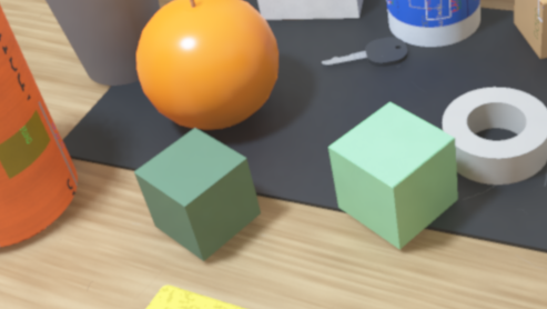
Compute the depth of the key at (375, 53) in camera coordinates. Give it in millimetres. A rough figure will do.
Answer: 511 millimetres
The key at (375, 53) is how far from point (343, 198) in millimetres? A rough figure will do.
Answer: 135 millimetres
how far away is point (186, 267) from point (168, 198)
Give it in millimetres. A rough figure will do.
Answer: 41 millimetres
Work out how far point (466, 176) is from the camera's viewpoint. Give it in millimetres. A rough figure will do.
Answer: 421 millimetres
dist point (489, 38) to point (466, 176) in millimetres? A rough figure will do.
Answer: 129 millimetres
